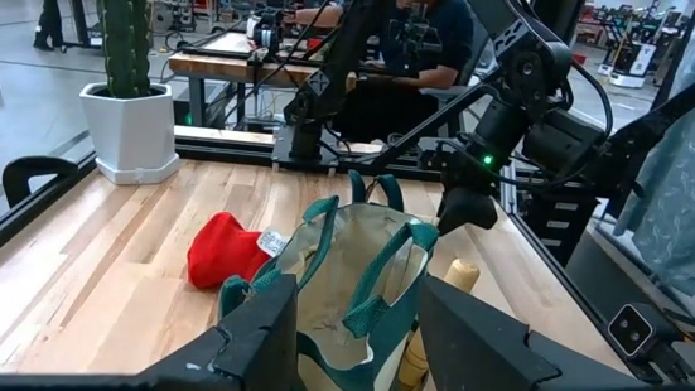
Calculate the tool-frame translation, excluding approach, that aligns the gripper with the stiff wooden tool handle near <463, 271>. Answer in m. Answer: 0.069 m to the right, 0.045 m down.
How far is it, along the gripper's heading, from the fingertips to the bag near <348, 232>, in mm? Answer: 232 mm.
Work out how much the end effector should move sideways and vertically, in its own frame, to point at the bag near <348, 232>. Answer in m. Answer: 0.012 m to the right, 0.066 m down.
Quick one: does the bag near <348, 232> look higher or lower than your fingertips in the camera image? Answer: Higher.
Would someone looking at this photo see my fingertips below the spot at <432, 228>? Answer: Yes.
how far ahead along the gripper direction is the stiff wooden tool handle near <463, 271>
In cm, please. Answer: 11.2 cm.
